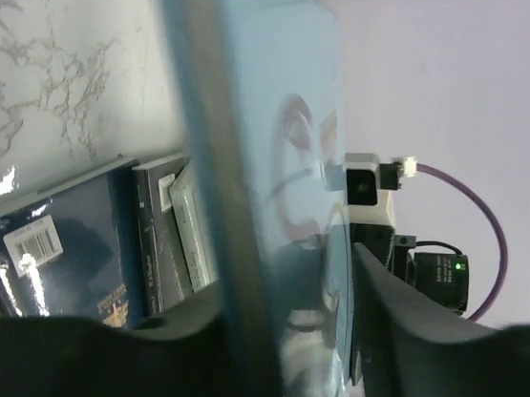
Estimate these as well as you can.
1. Camera-to-dark book at [70, 261] range in millimetres? Just the number.
289
2. left/right distance from the fingertips to the dark book at [70, 261]
[millimetres]
left: 185
